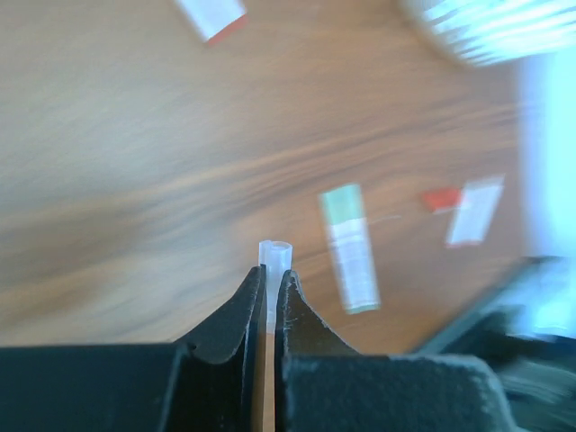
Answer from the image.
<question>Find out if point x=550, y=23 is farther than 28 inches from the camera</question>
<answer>No.</answer>
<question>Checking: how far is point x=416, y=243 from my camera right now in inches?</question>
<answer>15.8 inches.</answer>
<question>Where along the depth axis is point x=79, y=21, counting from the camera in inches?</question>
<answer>7.5 inches.</answer>
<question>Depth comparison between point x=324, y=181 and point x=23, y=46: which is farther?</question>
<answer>Point x=324, y=181.</answer>
